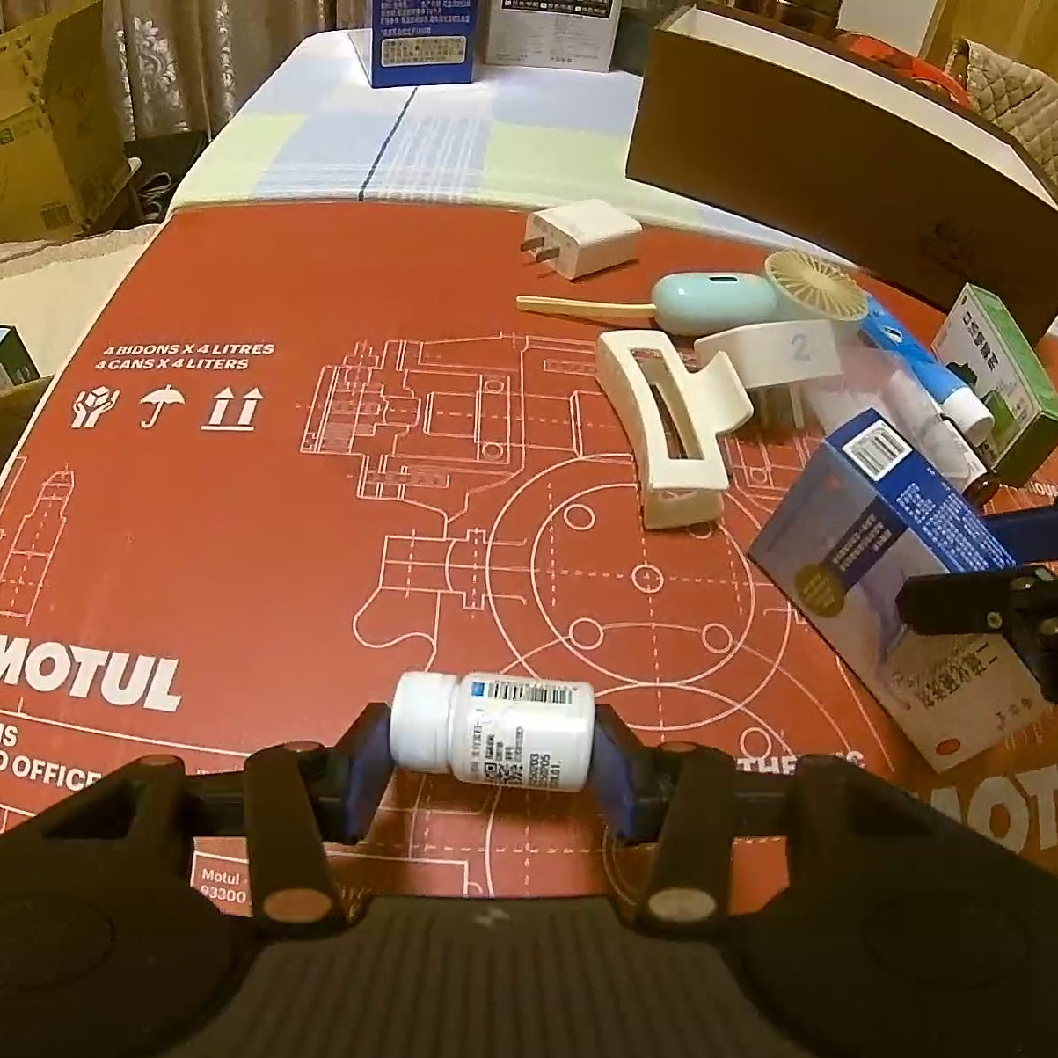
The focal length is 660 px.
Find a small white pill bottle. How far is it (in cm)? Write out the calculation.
Location: (482, 728)
Edges: (486, 784), (496, 674)
Size in the image = sqrt((496 - 486)^2 + (784 - 674)^2) = 110 px
Actual size: about 2.5 cm
Depth = focal length * actual size / size in the image = 660 * 2.5 / 110 = 15.0 cm
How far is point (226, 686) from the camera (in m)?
0.196
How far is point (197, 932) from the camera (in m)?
0.052
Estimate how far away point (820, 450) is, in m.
0.191
